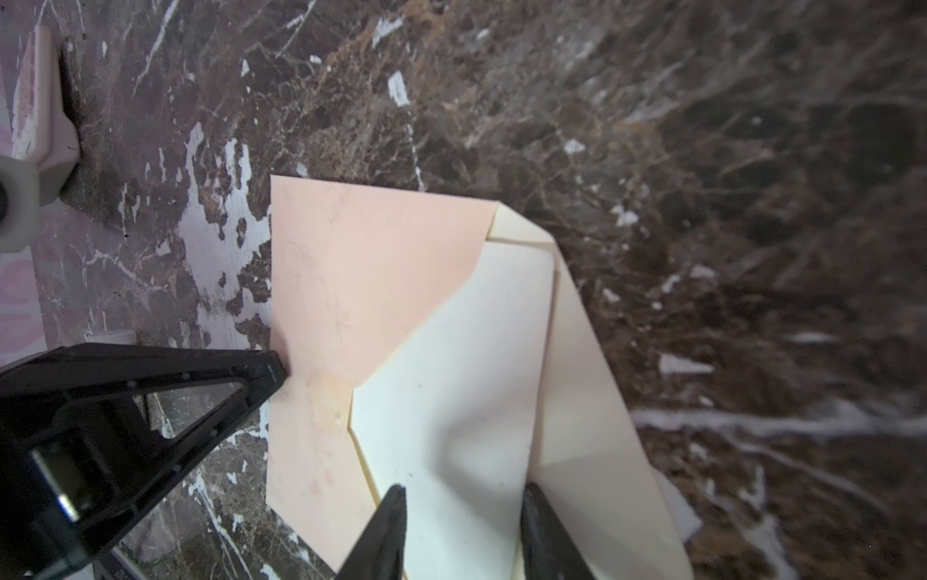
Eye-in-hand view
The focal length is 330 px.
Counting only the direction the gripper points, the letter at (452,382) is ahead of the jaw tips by 2 centimetres.
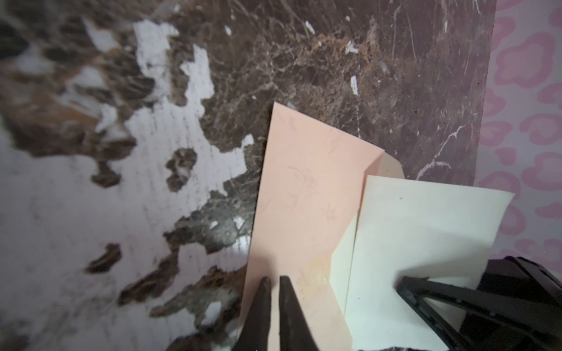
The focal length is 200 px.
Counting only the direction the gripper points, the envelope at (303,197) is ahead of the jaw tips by 3 centimetres.
